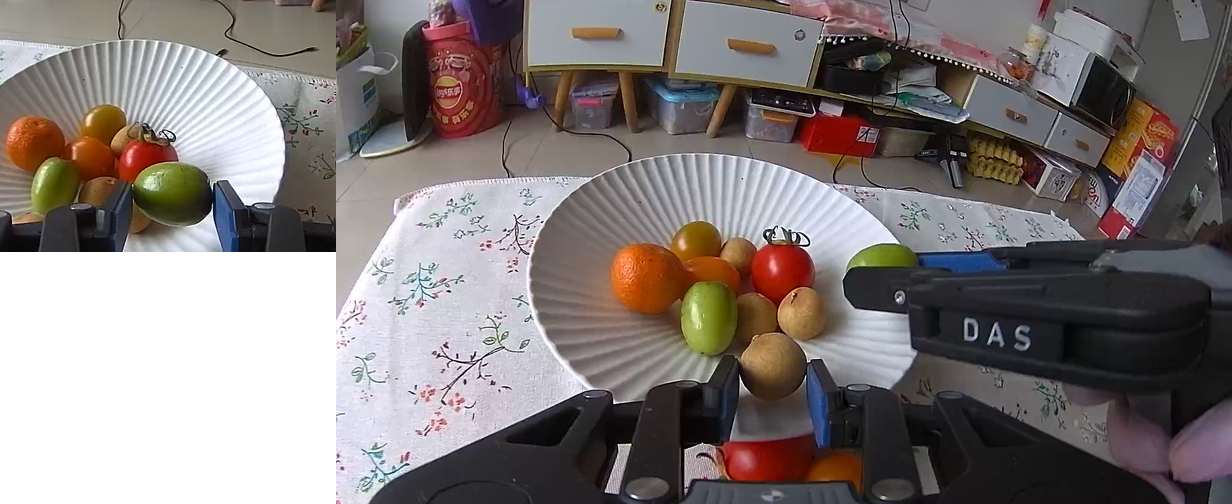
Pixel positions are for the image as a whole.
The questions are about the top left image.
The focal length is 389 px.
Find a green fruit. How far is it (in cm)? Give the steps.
Pixel: (173, 194)
Edge pixels: (172, 161), (172, 225)
Size in the image = 225 - 161 = 64 px
Real size ≈ 2.3 cm
Depth = focal length * real size / size in the image = 389 * 2.3 / 64 = 14.0 cm
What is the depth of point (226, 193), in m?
0.122
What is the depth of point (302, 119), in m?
0.267
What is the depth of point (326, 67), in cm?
85.1
